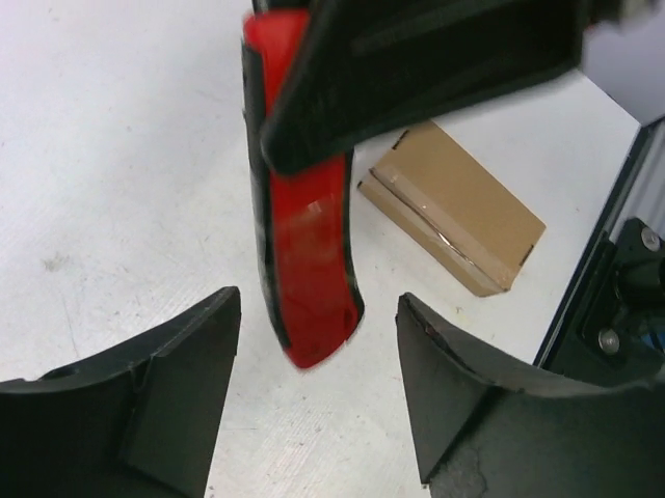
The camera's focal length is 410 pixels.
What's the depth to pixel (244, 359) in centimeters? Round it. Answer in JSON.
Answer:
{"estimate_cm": 37}
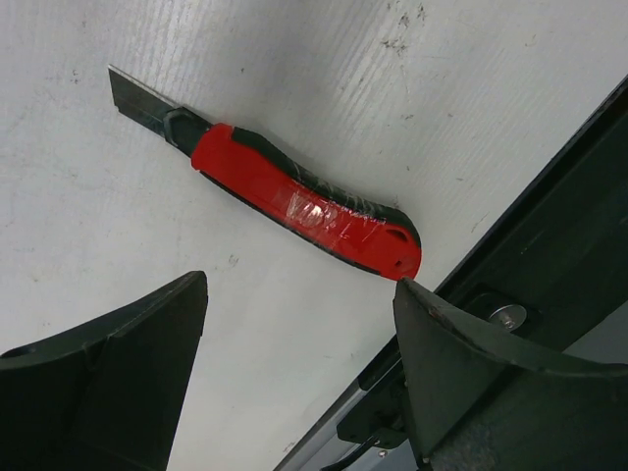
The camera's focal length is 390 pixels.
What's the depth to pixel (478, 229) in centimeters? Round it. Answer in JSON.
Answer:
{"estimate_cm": 24}
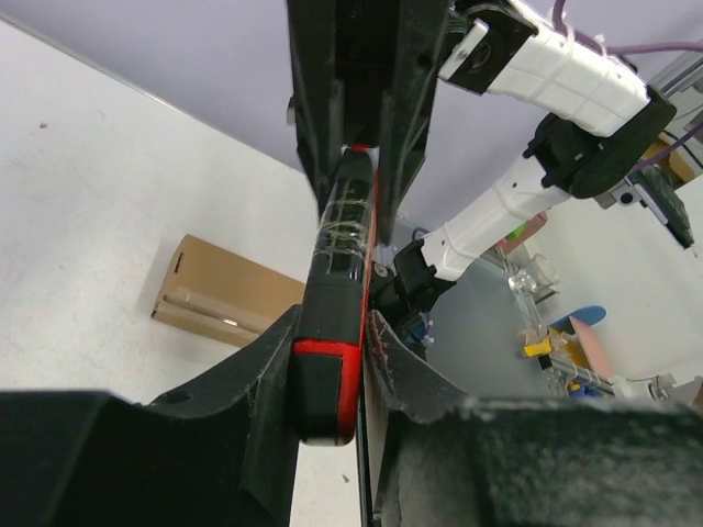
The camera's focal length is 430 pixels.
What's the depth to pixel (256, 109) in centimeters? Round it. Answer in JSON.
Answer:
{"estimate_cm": 75}
